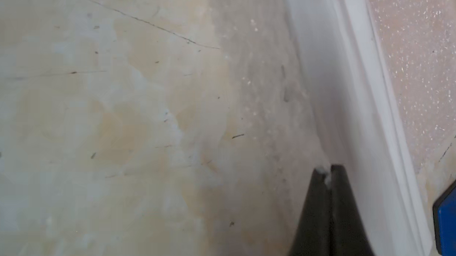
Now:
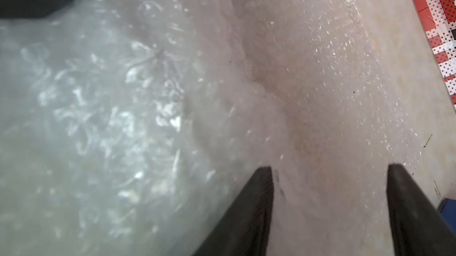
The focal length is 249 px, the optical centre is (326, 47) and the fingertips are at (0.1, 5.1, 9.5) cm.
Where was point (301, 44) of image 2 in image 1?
[408, 5]
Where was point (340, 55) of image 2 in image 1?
[429, 21]
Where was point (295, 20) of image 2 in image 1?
out of view
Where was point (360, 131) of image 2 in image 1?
[433, 82]
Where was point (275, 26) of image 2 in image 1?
out of view
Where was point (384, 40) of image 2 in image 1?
out of view
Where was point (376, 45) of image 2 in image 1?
[452, 21]
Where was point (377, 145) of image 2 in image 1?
[442, 96]
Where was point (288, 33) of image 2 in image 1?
out of view
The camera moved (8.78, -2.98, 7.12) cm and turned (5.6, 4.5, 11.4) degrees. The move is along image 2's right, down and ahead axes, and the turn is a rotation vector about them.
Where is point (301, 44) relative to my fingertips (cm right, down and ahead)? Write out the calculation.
Same point in image 1: (408, 5)
Lens distortion: small
Without the rotation = (408, 5) rotated by (-5.6, -4.5, -11.4) degrees = (379, 17)
Parallax in x = 379 − 301 = 78 px
Pixels from centre = 379 − 326 = 53 px
Depth = (focal length × move right − pixels from centre × move ahead) / parallax = (249 × 8.78 − 53 × 7.12) / 78 = (2186.22 − 377.36) / 78 = 1808.86 / 78 = 23.2 cm
Right of the camera = (x − centre x) × depth / focal length = (301 − 326) × 23.2 / 249 = -2.3 cm
Down from the camera = (y − centre y) × depth / focal length = (44 − 47) × 23.2 / 249 = -0.3 cm
From the fingertips = (right, down, depth) − fingertips = (-2.3, -0.3, 23.2) − (0.1, 5.1, 9.5) = (-2.4, -5.4, 13.7) cm
Between the fingers? no
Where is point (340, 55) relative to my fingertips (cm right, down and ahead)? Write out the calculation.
Same point in image 1: (429, 21)
Lens distortion: small
Without the rotation = (429, 21) rotated by (-5.6, -4.5, -11.4) degrees = (402, 28)
Parallax in x = 402 − 340 = 62 px
Pixels from centre = 402 − 326 = 76 px
Depth = (focal length × move right − pixels from centre × move ahead) / parallax = (249 × 8.78 − 76 × 7.12) / 62 = (2186.22 − 541.12) / 62 = 1645.1 / 62 = 26.5 cm
Right of the camera = (x − centre x) × depth / focal length = (340 − 326) × 26.5 / 249 = 1.5 cm
Down from the camera = (y − centre y) × depth / focal length = (55 − 47) × 26.5 / 249 = 0.9 cm
From the fingertips = (right, down, depth) − fingertips = (1.5, 0.9, 26.5) − (0.1, 5.1, 9.5) = (1.4, -4.2, 17.0) cm
Between the fingers? no
